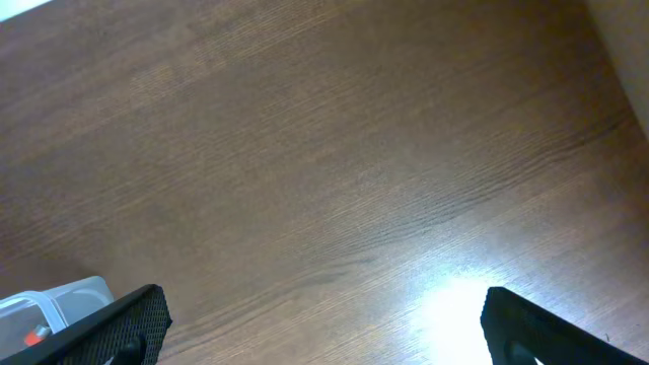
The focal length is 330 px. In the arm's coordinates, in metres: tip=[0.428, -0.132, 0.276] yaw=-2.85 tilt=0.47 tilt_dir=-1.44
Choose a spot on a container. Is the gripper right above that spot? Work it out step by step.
Container: pixel (30, 304)
Where the gripper would land: (303, 220)
Error right in the picture ≈ -0.227 m
Error up in the picture ≈ -0.063 m
Picture right, in the arm's axes = (cos(yaw), sin(yaw)) = (cos(-2.85), sin(-2.85)) = (-0.958, -0.287)
Picture up, in the arm's axes = (-sin(yaw), cos(yaw)) = (0.287, -0.958)
Move = error right × picture right + error up × picture up = -0.227 × (-0.958, -0.287) + (-0.063) × (0.287, -0.958) = (0.199, 0.126) m
Goal = tip + move = (0.428, -0.132) + (0.199, 0.126) = (0.627, -0.006) m
Distance to move = √(0.199² + 0.126²) = 0.236 m
Lined up (within 0.02 m)? 0.236 ≥ 0.02, so no
